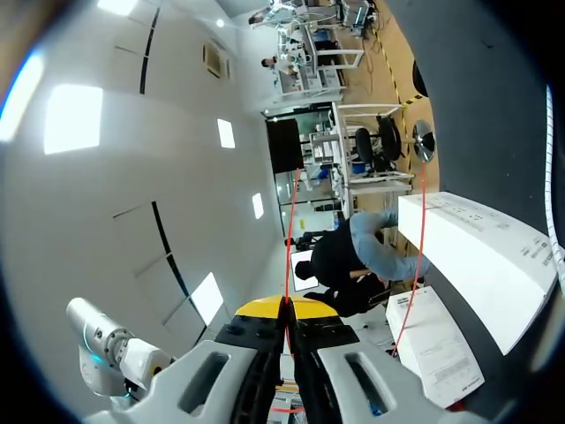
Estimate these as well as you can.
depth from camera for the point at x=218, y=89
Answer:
In this image, the depth of the point at x=218, y=89 is roughly 115.4 in.
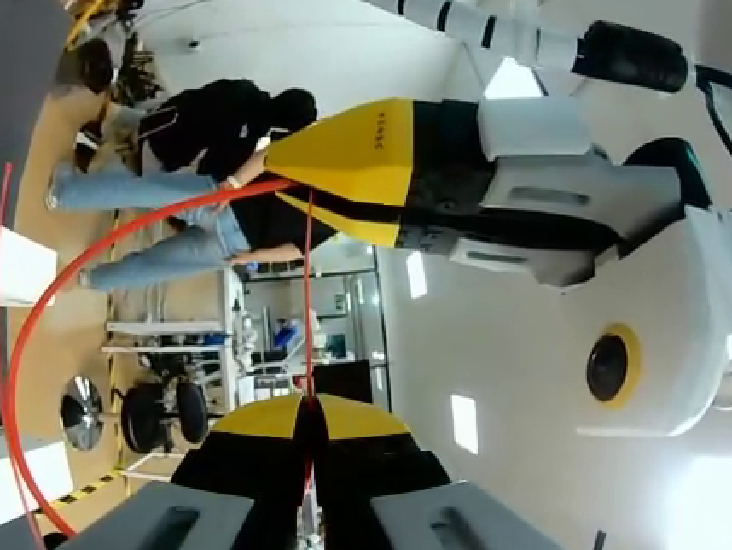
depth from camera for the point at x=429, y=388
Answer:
In this image, the depth of the point at x=429, y=388 is roughly 176.7 in.
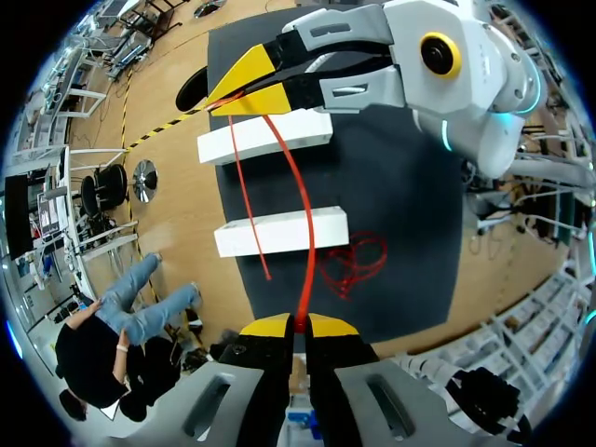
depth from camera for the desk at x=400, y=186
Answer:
In this image, the depth of the desk at x=400, y=186 is roughly 17.9 in.
